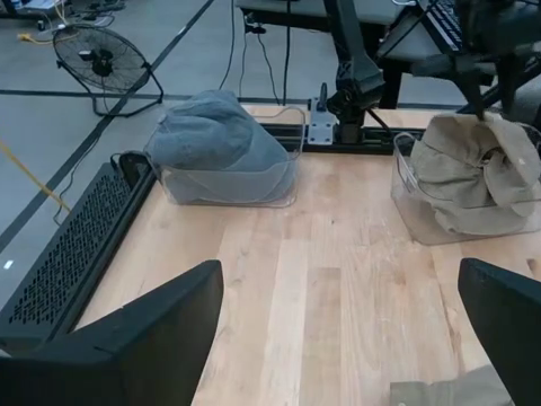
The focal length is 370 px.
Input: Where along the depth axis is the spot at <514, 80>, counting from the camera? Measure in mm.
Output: Around 436 millimeters
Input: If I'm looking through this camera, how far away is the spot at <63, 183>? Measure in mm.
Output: Around 2099 millimeters
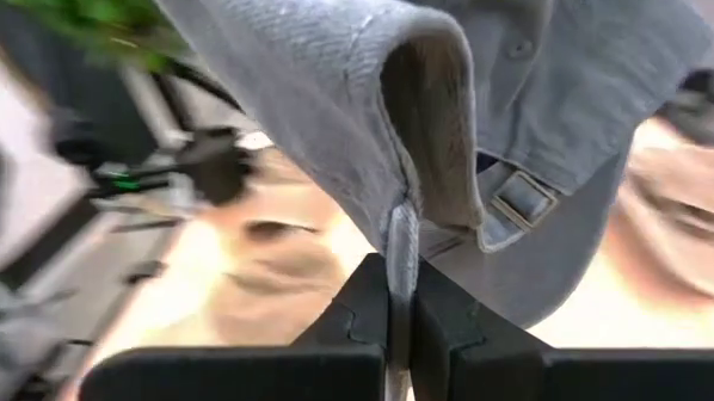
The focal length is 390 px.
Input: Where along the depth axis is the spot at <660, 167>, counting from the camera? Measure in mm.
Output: Around 401 millimeters
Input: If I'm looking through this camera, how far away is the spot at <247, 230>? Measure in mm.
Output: Around 581 millimeters
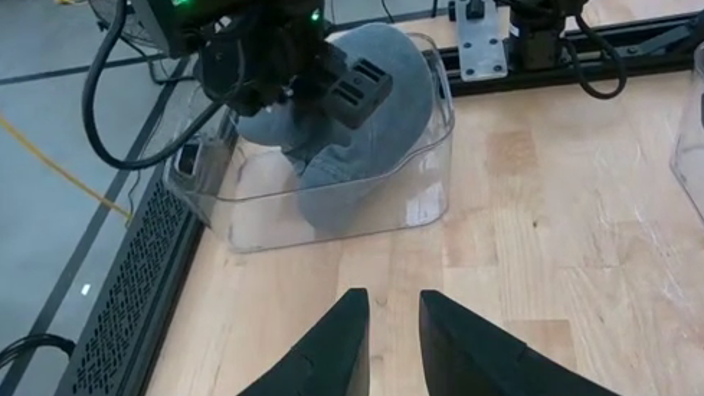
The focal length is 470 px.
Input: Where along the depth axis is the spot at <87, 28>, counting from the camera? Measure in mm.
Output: Around 3265 millimeters
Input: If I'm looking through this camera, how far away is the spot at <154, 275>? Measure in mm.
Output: Around 454 millimeters
